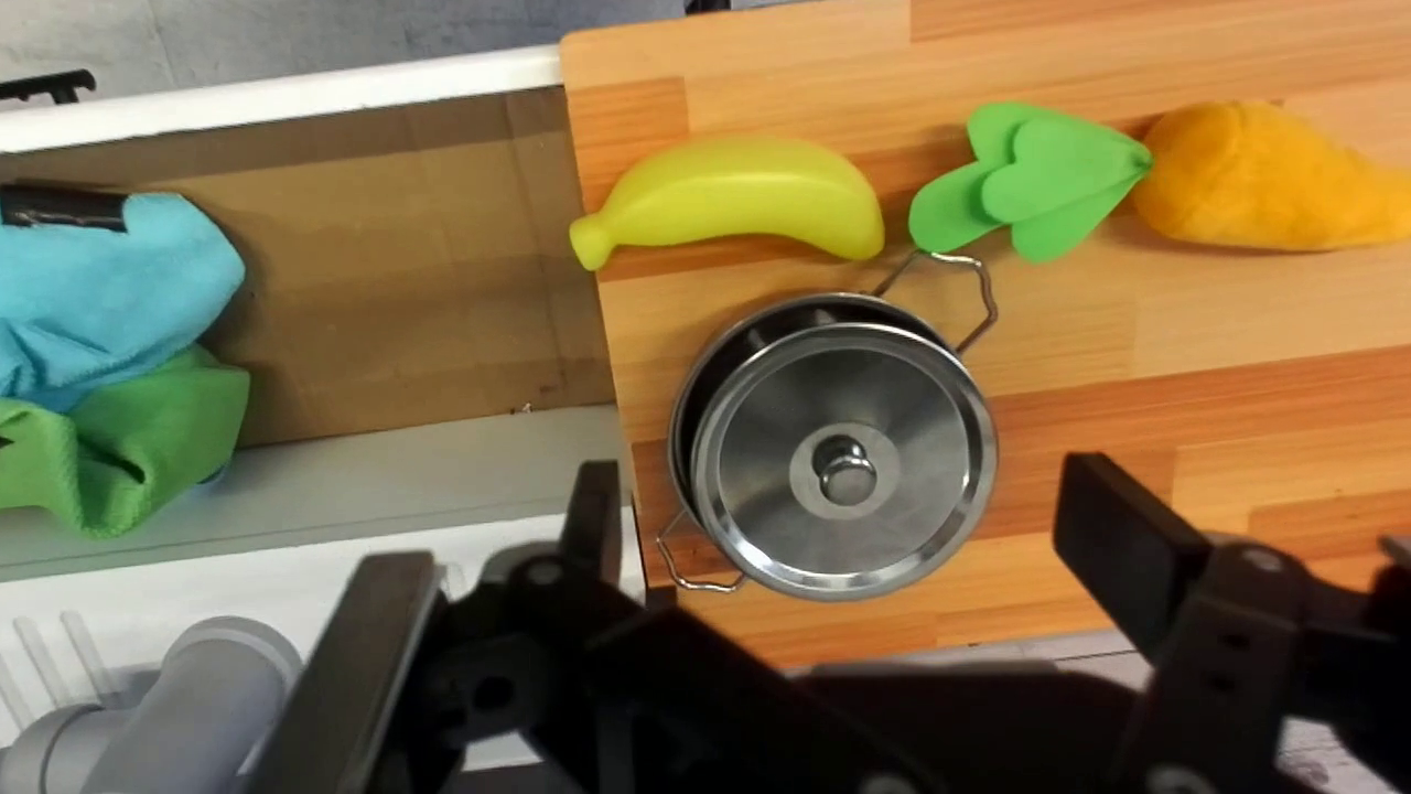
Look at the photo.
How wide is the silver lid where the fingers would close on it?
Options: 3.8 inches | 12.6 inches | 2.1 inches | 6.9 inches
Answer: 3.8 inches
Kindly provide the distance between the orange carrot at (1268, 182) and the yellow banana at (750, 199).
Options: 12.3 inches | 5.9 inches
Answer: 5.9 inches
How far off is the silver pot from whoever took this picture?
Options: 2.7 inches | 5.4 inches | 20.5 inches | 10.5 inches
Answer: 10.5 inches
